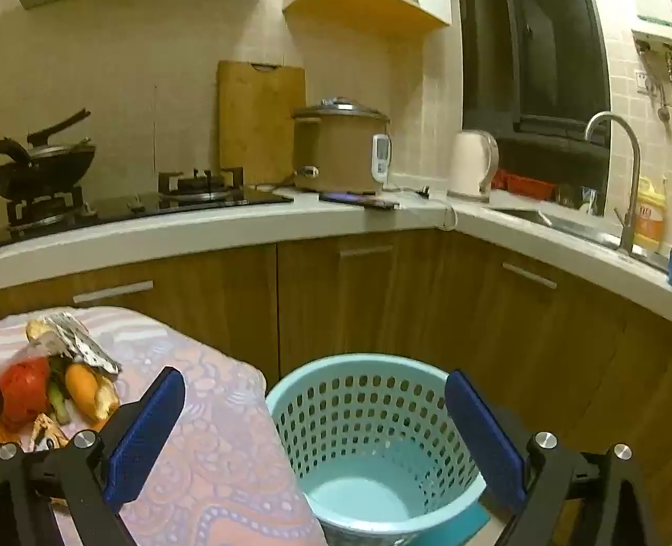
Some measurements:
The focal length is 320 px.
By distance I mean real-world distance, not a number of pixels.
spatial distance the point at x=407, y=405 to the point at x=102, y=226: 526 millimetres
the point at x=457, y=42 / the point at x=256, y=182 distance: 1136 millimetres
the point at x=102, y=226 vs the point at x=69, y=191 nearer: the point at x=102, y=226
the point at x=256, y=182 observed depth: 1001 millimetres
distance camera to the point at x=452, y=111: 1227 millimetres
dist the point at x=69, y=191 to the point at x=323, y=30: 1056 millimetres
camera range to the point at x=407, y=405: 423 millimetres
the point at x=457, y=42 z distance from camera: 1119 millimetres
